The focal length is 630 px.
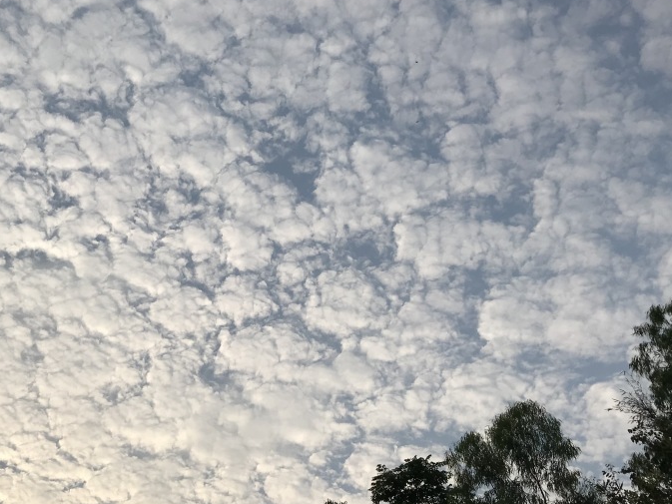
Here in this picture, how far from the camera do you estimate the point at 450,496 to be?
43.6 meters

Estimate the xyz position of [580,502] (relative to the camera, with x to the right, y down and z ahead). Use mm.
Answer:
(14877, 15433, 40397)

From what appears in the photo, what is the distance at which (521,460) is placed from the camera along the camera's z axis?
43.0 meters

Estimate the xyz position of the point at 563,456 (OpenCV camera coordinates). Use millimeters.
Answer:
(14530, 13240, 42326)

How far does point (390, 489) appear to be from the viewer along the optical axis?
45.3 m

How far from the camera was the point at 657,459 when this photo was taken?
24437 millimetres

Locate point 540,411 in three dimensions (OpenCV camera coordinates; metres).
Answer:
(13.68, 10.83, 44.20)

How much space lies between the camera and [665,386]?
1603 inches

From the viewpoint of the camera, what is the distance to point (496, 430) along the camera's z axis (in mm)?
44458

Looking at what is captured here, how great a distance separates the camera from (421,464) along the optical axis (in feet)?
150

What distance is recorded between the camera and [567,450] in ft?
139

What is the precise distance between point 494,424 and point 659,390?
1029cm

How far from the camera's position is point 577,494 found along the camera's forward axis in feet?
134
